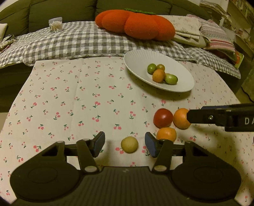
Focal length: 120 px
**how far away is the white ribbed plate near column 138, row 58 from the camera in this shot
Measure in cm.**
About 34.2 cm

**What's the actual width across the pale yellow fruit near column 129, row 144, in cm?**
About 2.7 cm

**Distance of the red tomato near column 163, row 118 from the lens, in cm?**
About 20.6 cm

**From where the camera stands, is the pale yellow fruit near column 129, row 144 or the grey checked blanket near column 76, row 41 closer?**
The pale yellow fruit

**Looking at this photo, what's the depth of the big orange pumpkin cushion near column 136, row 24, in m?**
About 0.339 m

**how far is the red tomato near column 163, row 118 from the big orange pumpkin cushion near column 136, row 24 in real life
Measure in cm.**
About 33.9 cm

